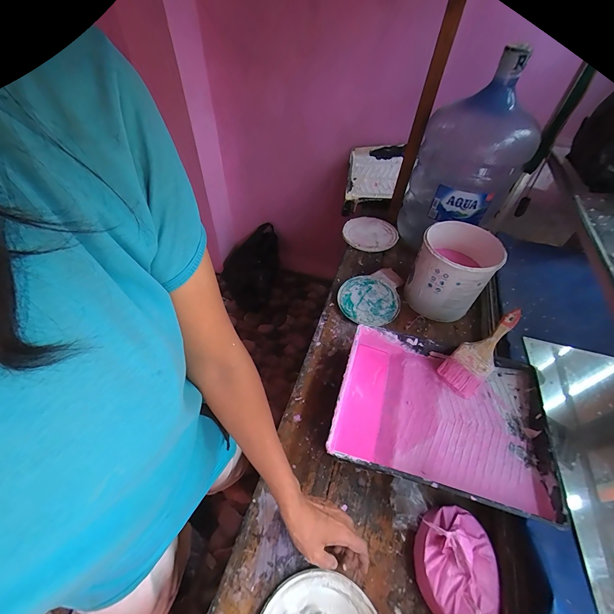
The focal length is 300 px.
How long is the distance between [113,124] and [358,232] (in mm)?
915

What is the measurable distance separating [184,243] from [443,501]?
0.56 m

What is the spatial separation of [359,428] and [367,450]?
0.04 meters

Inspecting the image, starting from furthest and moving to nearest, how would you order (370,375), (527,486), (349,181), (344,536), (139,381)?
(349,181) → (370,375) → (527,486) → (344,536) → (139,381)

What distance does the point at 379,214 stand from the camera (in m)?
1.05

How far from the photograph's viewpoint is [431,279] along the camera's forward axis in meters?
0.70

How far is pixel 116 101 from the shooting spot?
15.7 cm

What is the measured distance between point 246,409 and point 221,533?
0.96 m

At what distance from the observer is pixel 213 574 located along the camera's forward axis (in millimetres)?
1002

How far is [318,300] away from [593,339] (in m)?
1.24

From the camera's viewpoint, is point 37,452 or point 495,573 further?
point 495,573

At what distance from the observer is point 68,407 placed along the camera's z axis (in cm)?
17.2

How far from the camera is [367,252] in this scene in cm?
94.3

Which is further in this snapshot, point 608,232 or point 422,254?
point 422,254

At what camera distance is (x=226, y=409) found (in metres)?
0.37

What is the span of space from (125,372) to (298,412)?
18.02 inches

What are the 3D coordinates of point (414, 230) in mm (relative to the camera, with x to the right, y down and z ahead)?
(329, -235, 914)

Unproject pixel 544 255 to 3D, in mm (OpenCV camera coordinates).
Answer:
(713, -154, 896)

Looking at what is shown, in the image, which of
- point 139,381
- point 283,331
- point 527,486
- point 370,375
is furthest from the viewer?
point 283,331

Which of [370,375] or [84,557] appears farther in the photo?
[370,375]

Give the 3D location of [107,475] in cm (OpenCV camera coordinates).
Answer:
(-13.3, 11.3, 19.9)

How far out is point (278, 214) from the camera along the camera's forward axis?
161.7 centimetres

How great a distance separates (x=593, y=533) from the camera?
719 mm
